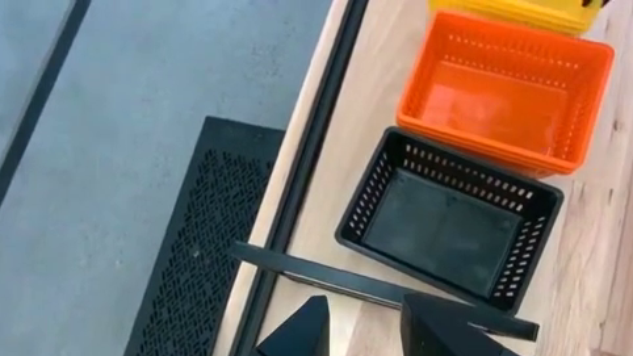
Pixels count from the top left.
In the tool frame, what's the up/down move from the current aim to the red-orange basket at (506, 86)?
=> 56 millimeters up
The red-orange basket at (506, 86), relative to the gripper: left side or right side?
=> right
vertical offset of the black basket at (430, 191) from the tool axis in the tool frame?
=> 40 millimeters down
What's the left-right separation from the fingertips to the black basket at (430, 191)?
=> 91 millimeters to the right
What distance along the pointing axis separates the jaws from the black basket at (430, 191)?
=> approx. 309 millimeters
